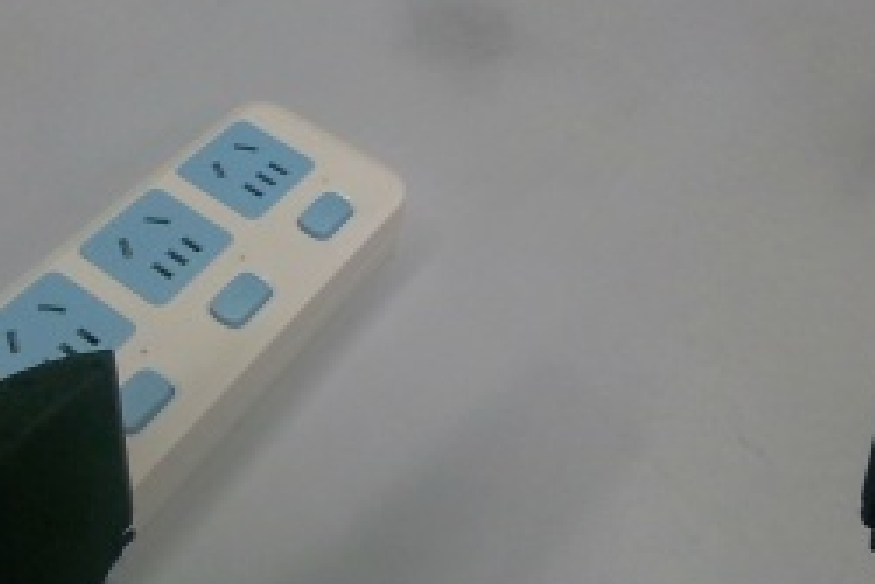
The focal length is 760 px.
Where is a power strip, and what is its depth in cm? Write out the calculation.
Pixel: (197, 281)
Edges: (71, 241), (222, 430)
Size in pixels = √((222 - 71)² + (430 - 241)²) = 242 px
True size ≈ 7.4 cm
Distance = focal length × true size / size in pixels = 760 × 7.4 / 242 = 23.2 cm
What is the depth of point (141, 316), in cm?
21.7
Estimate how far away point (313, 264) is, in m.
0.24
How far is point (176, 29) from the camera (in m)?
0.33
